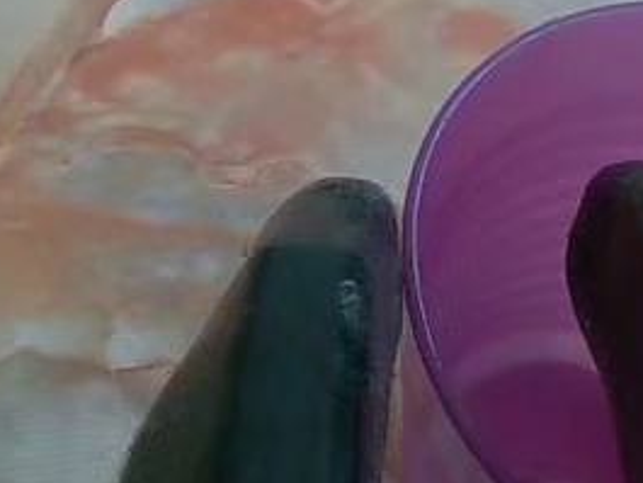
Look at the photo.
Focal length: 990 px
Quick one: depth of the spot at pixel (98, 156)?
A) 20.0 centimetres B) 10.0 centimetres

A

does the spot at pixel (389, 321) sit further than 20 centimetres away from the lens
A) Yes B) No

B

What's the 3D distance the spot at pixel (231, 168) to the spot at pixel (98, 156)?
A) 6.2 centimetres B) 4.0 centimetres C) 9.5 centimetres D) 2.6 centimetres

D

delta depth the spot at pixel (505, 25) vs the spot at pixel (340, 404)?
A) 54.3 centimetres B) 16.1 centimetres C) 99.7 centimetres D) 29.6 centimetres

B

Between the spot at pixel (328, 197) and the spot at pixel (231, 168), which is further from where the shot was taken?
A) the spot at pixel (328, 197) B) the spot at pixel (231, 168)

B

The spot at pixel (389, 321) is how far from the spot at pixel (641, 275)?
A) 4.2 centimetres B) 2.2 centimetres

B

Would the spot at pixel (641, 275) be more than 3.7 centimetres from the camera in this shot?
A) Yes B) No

A

